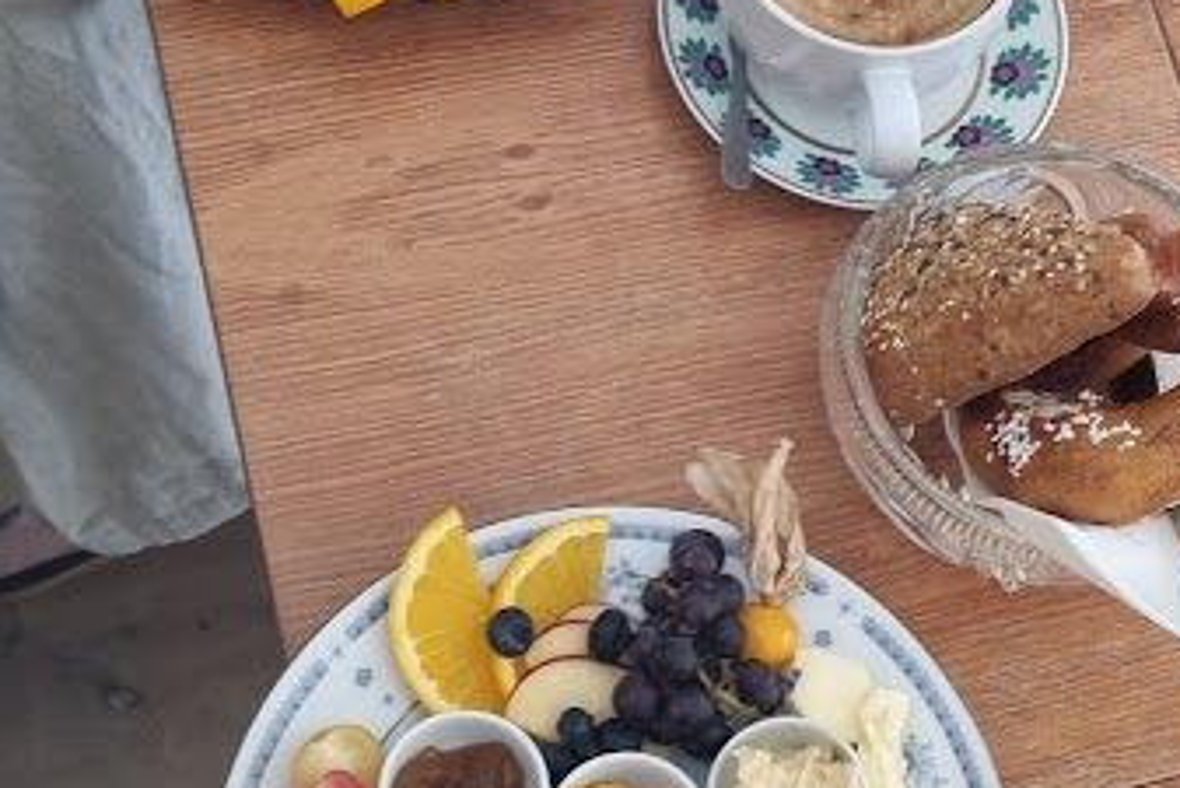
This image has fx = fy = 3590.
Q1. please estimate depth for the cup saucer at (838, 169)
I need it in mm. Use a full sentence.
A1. From where the picture was taken, the cup saucer at (838, 169) is about 1146 mm away.

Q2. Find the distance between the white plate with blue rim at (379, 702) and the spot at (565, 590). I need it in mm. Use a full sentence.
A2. The vector from the white plate with blue rim at (379, 702) to the spot at (565, 590) has a length of 63 mm.

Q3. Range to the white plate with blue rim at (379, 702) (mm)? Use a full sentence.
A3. Relative to the camera, the white plate with blue rim at (379, 702) sits at a depth of 1042 mm.

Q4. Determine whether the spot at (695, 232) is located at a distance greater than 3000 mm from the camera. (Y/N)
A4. N

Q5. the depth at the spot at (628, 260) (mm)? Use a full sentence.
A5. The camera sees the spot at (628, 260) at a depth of 1131 mm.

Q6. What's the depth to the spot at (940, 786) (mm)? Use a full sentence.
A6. The camera is separated from the spot at (940, 786) by 1069 mm.

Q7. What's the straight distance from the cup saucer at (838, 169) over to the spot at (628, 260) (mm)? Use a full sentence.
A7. Taking depth into account, the cup saucer at (838, 169) and the spot at (628, 260) are 73 mm apart.

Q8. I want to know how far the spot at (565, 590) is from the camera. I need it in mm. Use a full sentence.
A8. The scene depth at the spot at (565, 590) is 1065 mm.

